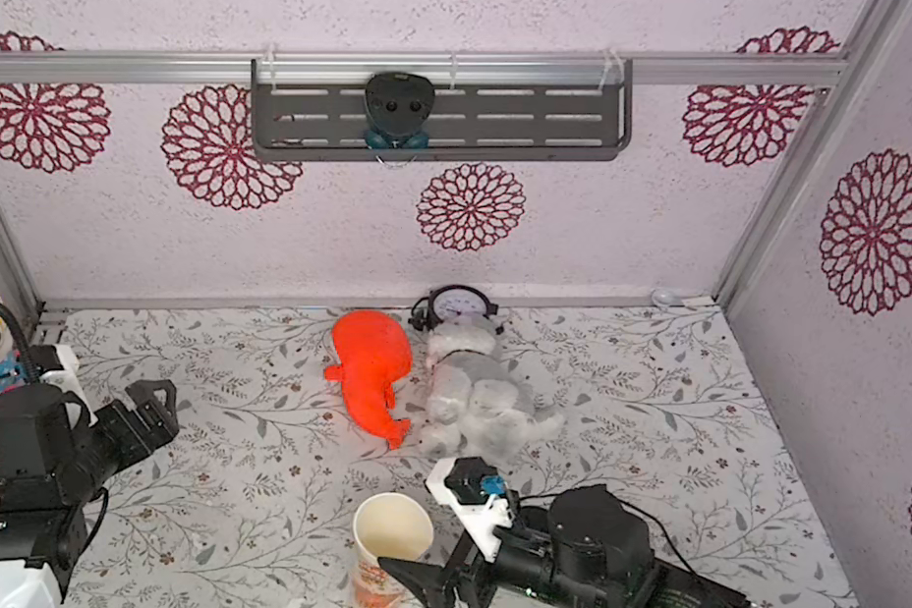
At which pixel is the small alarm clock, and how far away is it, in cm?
(444, 302), 121.6 cm
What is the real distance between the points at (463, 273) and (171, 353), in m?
0.503
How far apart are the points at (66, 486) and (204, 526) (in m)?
0.365
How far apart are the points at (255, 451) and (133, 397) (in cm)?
35.8
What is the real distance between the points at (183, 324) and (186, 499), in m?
0.335
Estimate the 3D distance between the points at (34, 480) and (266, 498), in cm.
44.2
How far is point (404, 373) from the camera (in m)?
1.118
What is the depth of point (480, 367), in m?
1.012
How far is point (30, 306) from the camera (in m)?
1.249
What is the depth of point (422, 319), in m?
1.201
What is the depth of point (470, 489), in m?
0.583
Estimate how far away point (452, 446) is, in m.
1.022
